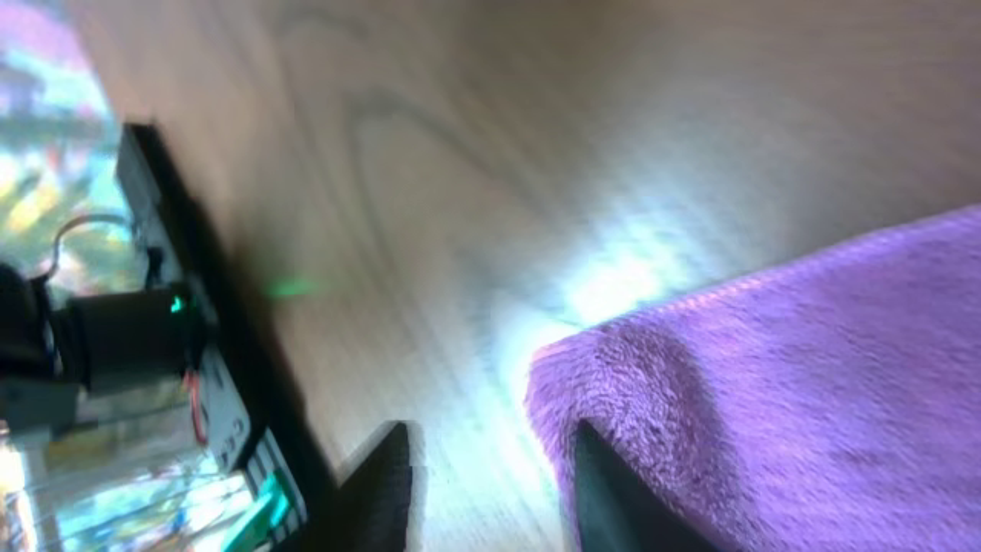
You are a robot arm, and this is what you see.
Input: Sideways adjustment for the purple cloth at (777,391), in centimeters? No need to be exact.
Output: Right: 7 centimeters
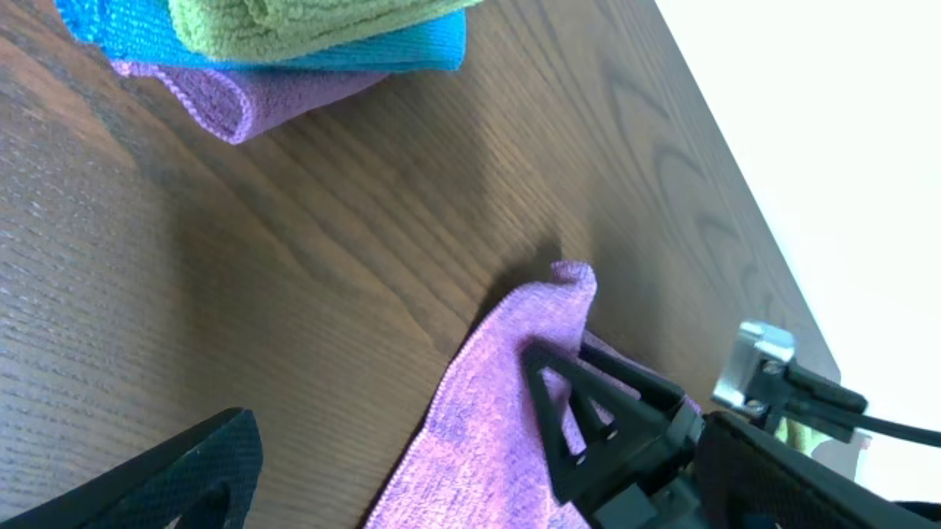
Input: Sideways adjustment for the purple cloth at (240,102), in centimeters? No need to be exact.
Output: Left: 8 centimeters
